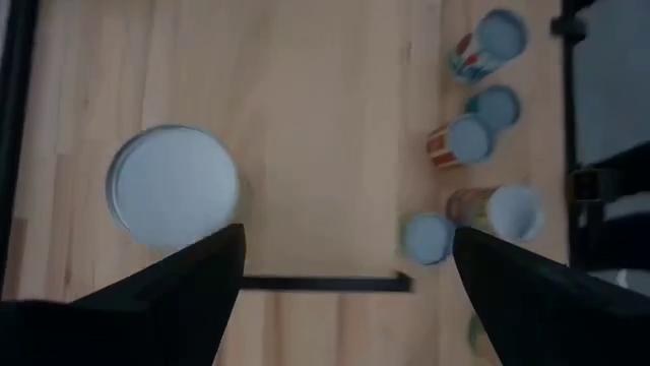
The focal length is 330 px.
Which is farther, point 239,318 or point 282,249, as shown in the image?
point 239,318

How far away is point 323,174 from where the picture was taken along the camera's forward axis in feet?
0.922

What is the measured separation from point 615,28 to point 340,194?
1.856ft

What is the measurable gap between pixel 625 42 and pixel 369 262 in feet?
1.890

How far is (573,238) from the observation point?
47.4cm

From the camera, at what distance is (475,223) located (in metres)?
0.384

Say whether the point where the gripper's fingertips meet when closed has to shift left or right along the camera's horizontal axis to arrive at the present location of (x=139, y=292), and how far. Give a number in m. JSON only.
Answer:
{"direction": "left", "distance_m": 0.045}

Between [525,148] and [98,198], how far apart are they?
1.883 feet

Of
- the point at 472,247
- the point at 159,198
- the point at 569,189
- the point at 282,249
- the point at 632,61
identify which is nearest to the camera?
the point at 472,247

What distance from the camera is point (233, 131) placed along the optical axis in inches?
10.75

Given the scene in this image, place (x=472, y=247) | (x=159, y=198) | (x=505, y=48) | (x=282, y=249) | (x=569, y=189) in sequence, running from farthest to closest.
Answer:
1. (x=569, y=189)
2. (x=505, y=48)
3. (x=282, y=249)
4. (x=159, y=198)
5. (x=472, y=247)

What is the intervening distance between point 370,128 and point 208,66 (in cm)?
25.1

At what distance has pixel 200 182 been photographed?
0.574ft

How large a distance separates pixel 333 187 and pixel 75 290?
0.332 m

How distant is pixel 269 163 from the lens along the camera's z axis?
275mm

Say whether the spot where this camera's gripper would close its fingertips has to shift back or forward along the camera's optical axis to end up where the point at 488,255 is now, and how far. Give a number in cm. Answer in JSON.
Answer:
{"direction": "back", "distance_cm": 2.0}

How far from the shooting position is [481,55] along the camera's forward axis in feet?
1.330

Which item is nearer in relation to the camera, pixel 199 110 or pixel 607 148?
pixel 199 110

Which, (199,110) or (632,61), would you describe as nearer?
(199,110)

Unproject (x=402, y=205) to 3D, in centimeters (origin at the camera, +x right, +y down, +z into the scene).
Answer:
(10.1, 2.6, 44.2)

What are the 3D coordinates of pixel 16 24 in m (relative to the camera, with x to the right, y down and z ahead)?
(-0.362, -0.188, 0.380)

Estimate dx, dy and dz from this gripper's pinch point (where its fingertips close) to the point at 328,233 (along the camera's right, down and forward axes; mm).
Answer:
(-9, 21, 168)

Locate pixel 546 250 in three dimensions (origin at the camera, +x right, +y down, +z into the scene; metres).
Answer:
(0.316, 0.093, 0.468)

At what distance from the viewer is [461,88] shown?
1.544ft

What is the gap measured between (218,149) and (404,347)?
37.4cm

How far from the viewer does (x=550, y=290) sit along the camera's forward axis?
0.069 m

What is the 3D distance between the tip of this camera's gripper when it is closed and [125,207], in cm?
12.7
